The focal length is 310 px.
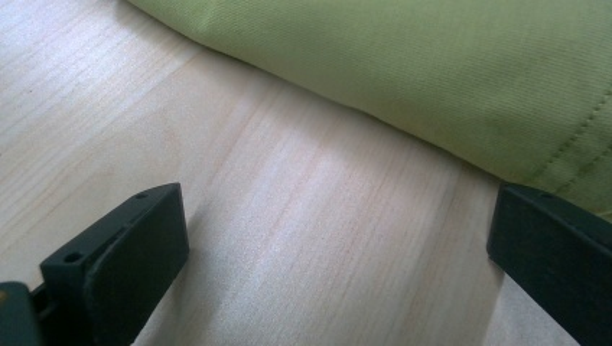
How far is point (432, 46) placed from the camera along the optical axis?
91 mm

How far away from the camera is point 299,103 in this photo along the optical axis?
12.1 centimetres

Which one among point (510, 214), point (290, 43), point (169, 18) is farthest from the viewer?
point (169, 18)

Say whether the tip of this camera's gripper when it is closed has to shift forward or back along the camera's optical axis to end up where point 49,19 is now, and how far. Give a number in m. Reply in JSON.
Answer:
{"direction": "forward", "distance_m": 0.031}

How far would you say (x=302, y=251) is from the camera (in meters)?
0.097

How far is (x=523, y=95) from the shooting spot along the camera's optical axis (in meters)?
0.085

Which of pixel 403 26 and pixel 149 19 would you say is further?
pixel 149 19

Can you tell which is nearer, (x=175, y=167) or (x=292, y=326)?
(x=292, y=326)

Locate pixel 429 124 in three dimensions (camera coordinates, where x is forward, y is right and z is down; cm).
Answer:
(10.2, 4.0, -1.6)

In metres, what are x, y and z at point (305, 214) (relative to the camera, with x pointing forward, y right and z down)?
(0.102, 0.000, 0.013)

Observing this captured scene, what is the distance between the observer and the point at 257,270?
94 mm

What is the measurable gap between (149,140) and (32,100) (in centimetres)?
5.4

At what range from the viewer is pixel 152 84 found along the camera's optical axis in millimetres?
127

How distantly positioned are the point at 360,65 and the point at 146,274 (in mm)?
84

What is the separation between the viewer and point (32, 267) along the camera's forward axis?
0.308ft

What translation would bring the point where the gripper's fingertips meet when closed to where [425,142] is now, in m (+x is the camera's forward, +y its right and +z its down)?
(0.001, 0.034, -0.019)

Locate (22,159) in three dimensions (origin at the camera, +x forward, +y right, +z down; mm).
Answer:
(110, -101, -5)

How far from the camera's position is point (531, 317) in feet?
0.291

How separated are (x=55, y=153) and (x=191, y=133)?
0.159ft

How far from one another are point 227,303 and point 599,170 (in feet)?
0.354

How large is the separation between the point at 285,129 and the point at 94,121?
0.239 ft

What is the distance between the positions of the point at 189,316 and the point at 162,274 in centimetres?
2.2

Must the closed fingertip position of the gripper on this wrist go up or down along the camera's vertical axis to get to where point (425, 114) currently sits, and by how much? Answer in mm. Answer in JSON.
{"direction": "up", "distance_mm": 26}

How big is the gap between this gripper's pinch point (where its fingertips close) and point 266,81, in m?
0.053

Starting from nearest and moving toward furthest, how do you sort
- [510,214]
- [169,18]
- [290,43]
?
1. [510,214]
2. [290,43]
3. [169,18]

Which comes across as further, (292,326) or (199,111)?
(199,111)

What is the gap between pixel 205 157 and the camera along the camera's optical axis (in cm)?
11.2
